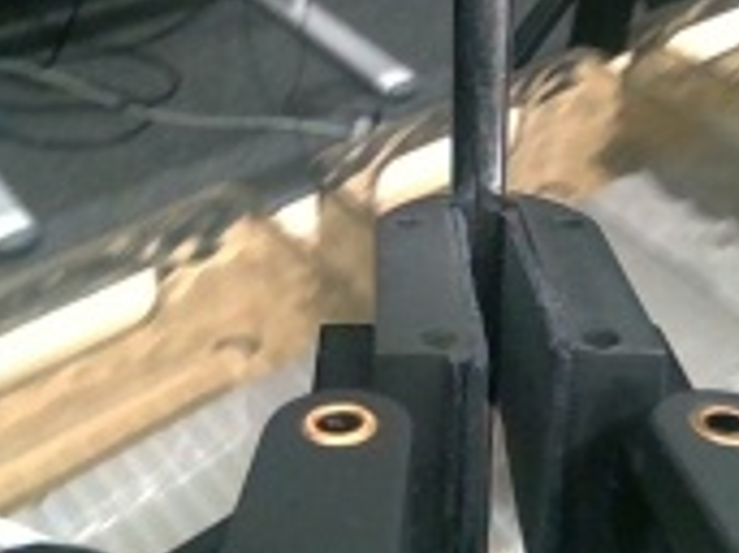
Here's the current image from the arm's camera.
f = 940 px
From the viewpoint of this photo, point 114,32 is 1829 mm away.
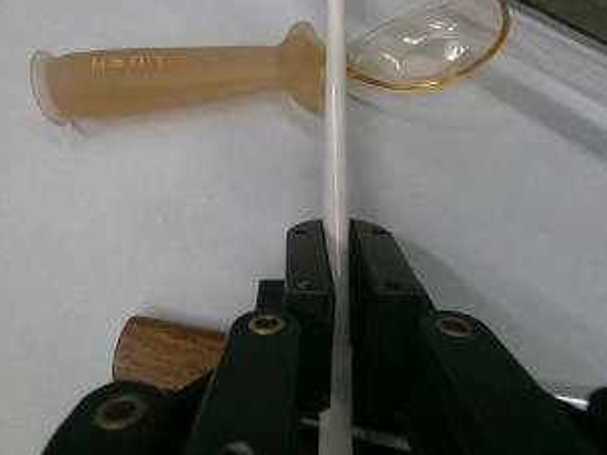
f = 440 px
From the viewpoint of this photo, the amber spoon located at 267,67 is 121 mm away.
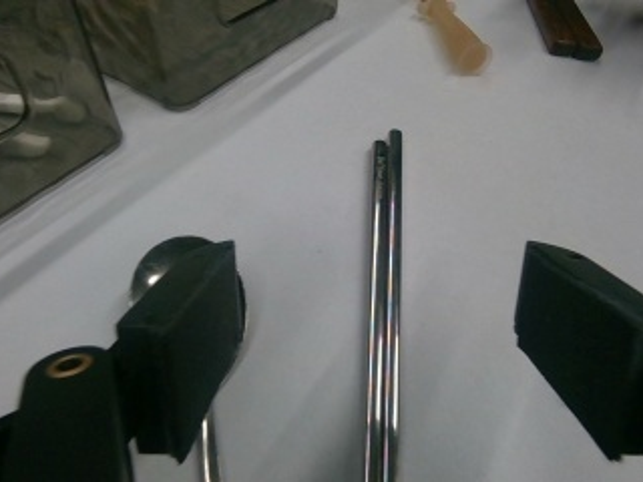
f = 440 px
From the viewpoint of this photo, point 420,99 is 244 mm away.
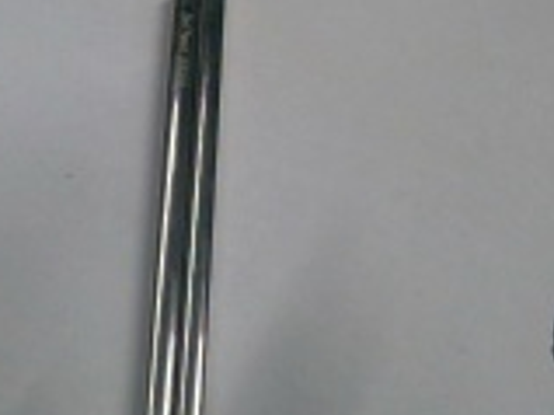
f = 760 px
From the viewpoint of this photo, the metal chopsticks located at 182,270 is 156 mm away.
